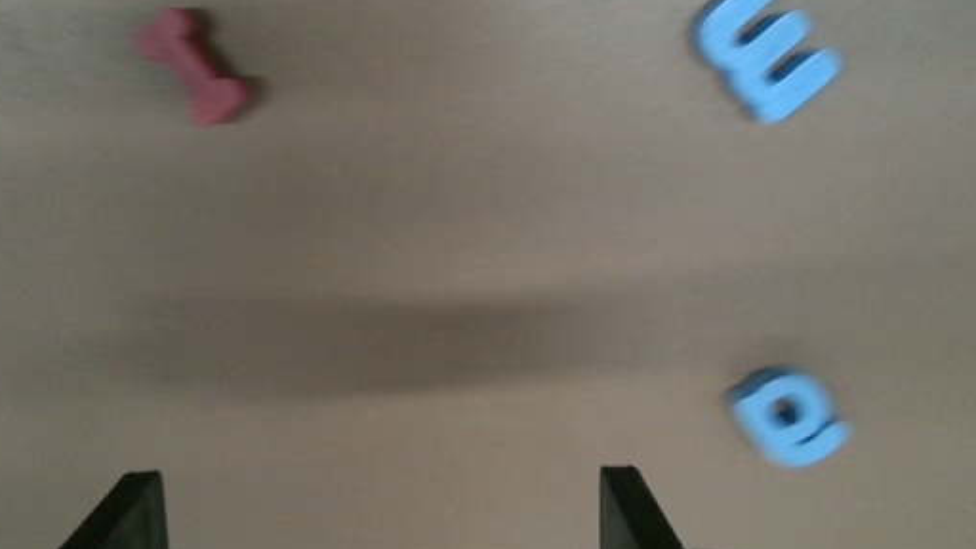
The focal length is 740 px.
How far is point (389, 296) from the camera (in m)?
0.229
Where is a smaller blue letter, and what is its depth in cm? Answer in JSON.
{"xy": [790, 414], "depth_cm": 22.9}
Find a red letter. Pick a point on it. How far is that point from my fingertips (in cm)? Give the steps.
Where the fingertips would meet: at (384, 479), depth: about 16.4 cm
Red letter: at (197, 67), depth: about 20.4 cm
Ahead = object depth - fingertip depth = 20.4 - 16.4 = 4.0 cm
Right of the fingertips: about -5.4 cm
Down from the fingertips: about -9.9 cm
Total distance = sqrt(ahead^2 + right^2 + down^2) = sqrt(4.0^2 + (-5.4)^2 + (-9.9)^2) = 12.0 cm
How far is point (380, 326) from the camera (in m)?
0.232
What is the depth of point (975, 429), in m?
0.233
